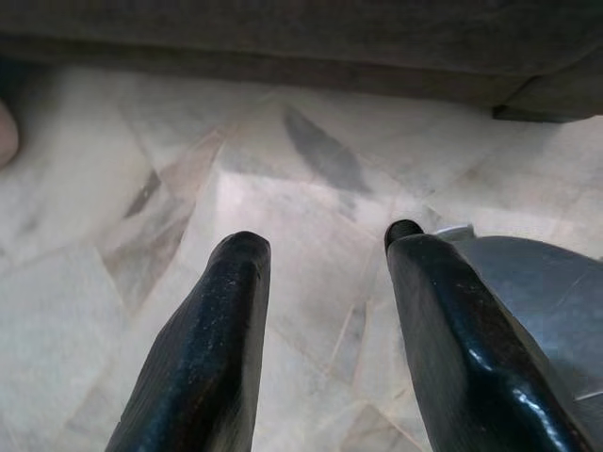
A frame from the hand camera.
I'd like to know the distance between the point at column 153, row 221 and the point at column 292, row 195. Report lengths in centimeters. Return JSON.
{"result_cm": 25.4}
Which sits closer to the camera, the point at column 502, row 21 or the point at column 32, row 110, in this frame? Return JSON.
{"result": "point at column 502, row 21"}
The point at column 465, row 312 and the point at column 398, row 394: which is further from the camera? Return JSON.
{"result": "point at column 398, row 394"}
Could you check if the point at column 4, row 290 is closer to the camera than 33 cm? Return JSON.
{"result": false}
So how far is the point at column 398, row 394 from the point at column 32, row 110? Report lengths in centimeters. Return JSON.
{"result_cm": 93.4}
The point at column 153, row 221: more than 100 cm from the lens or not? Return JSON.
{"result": false}
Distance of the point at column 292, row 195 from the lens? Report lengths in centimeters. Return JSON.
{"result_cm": 66.4}
